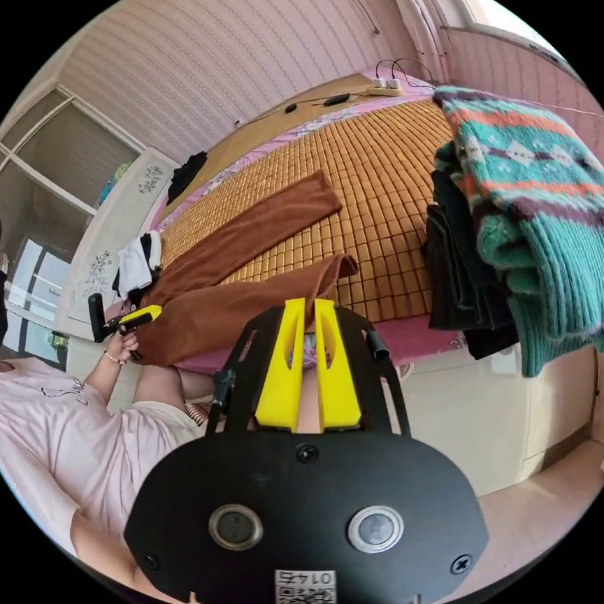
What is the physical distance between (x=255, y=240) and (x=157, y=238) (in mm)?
835

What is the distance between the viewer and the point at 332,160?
521 mm

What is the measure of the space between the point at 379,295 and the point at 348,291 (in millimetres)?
58

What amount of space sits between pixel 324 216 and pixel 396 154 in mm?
288

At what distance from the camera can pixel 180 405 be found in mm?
536

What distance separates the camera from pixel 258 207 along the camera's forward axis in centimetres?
60.7

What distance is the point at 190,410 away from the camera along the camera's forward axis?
1.683 ft

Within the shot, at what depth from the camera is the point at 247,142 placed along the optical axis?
102.7cm

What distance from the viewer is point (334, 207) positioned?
43.8 cm

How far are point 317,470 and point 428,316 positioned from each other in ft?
1.013

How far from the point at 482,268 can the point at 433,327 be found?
0.113m

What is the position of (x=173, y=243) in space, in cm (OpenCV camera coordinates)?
(-72.6, -32.5, 94.3)

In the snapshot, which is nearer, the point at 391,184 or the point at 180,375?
the point at 391,184

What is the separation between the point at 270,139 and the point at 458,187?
1.055 m

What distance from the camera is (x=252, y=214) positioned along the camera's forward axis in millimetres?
606

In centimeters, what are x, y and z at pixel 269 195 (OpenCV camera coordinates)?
(-11.2, -35.7, 60.1)

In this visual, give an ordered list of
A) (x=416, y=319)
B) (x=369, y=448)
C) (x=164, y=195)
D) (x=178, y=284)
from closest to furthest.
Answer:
1. (x=369, y=448)
2. (x=416, y=319)
3. (x=178, y=284)
4. (x=164, y=195)

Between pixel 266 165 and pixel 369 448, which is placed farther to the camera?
pixel 266 165

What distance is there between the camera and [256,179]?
70.8 cm

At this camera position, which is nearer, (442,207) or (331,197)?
(442,207)

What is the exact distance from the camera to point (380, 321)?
1.027 ft

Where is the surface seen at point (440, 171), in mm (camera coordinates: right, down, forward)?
(202, -194, 208)

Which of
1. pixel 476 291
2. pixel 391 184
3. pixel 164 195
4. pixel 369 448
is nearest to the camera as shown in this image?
pixel 369 448
